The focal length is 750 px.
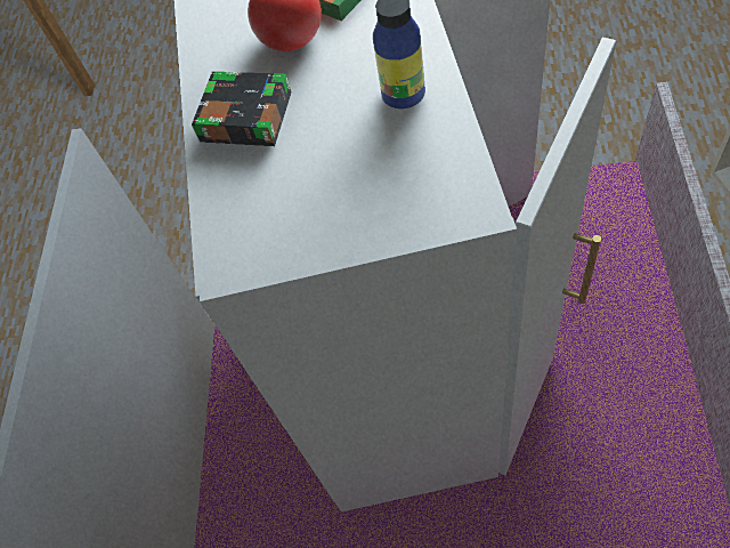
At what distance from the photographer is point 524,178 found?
151.4cm

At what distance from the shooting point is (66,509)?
51.38 inches

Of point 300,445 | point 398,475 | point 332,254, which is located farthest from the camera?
point 398,475

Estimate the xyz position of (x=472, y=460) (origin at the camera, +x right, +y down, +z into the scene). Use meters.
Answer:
(0.171, 0.296, 1.182)

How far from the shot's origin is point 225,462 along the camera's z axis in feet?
4.492

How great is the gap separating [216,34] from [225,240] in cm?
27.5

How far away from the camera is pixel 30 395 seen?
4.012 ft

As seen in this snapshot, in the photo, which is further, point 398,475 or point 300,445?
point 398,475

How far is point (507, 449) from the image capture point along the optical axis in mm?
1164

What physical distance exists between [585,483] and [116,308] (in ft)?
3.253

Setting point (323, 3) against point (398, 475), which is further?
point (398, 475)

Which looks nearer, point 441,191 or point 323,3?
point 441,191

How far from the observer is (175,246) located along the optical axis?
2519mm

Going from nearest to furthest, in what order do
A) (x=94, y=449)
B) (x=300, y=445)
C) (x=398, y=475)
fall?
1. (x=300, y=445)
2. (x=398, y=475)
3. (x=94, y=449)

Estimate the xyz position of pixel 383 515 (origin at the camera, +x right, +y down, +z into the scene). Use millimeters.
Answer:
(32, 415, 1283)

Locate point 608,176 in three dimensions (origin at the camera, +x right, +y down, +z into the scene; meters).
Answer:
(0.516, -0.207, 1.580)

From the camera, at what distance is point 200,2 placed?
0.848m

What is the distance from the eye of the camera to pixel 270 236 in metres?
0.668

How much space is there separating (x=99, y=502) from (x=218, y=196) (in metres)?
0.962

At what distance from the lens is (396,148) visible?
70.0cm

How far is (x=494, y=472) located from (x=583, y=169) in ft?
2.028

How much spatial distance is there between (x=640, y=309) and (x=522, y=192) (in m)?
0.337

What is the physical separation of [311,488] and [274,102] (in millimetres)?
817
